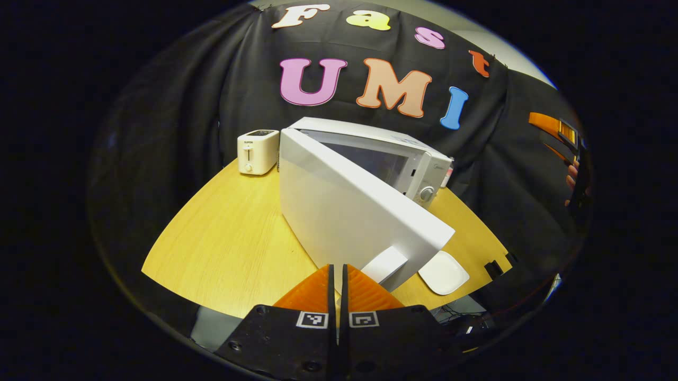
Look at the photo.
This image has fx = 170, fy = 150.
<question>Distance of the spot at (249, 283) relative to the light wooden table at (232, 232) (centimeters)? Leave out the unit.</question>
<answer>14.6</answer>
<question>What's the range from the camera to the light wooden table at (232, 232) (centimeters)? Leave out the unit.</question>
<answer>31.7</answer>
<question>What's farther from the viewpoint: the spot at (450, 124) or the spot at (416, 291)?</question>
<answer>spot at (450, 124)</answer>
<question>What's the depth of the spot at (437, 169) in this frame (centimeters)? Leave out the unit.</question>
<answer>36.6</answer>
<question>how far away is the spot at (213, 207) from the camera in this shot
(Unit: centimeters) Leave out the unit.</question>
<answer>36.5</answer>
